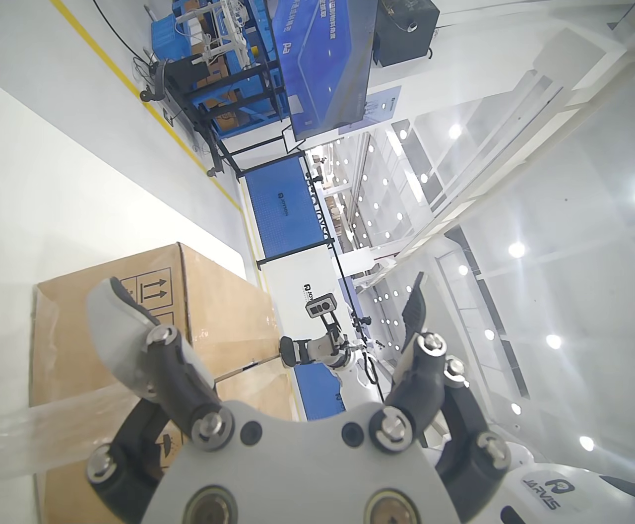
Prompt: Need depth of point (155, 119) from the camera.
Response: Point (155, 119) sits about 1.771 metres away.

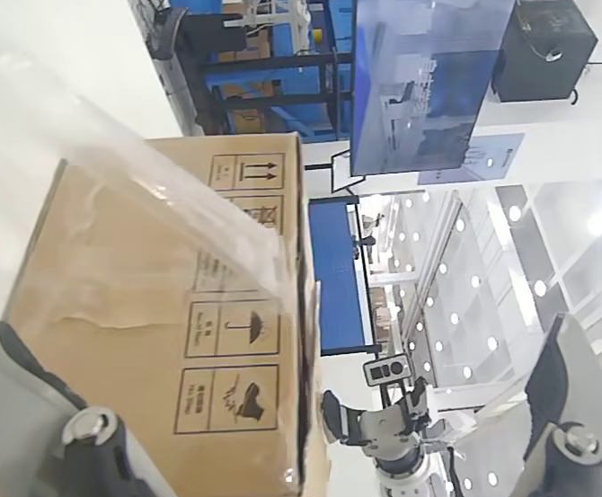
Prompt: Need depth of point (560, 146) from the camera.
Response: Point (560, 146) sits about 3.639 metres away.

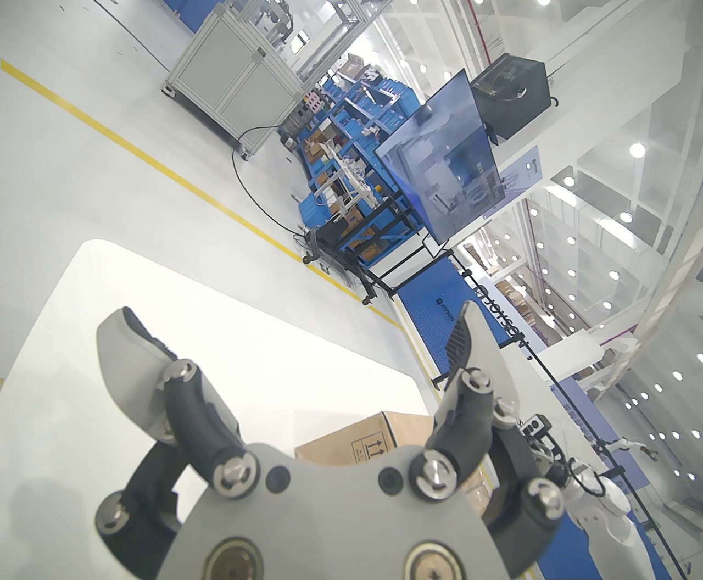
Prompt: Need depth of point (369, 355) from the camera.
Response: Point (369, 355) sits about 2.355 metres away.

